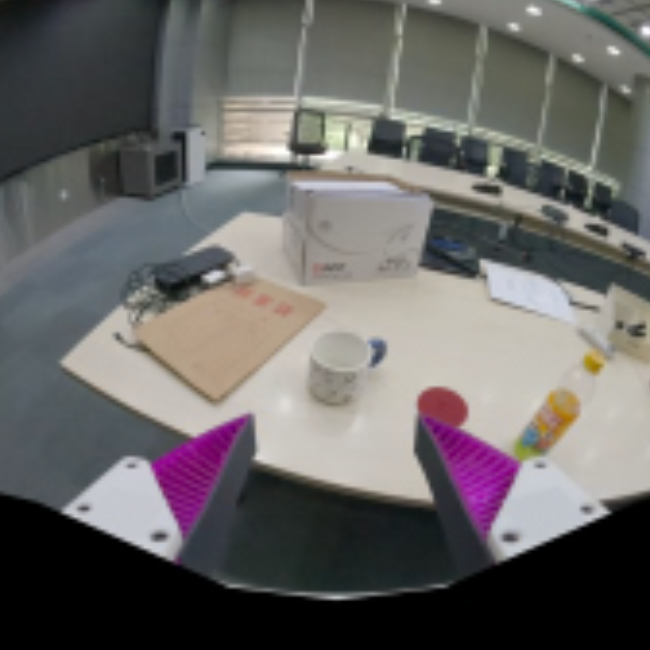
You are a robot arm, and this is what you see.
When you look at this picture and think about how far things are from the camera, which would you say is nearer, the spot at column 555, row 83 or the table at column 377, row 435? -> the table at column 377, row 435
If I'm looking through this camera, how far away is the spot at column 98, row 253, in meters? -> 2.302 meters
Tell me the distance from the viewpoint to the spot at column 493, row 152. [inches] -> 177.6 inches
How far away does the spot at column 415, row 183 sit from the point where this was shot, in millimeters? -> 1887 millimeters
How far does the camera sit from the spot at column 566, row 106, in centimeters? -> 366.6 centimeters
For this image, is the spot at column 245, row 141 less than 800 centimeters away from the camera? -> yes
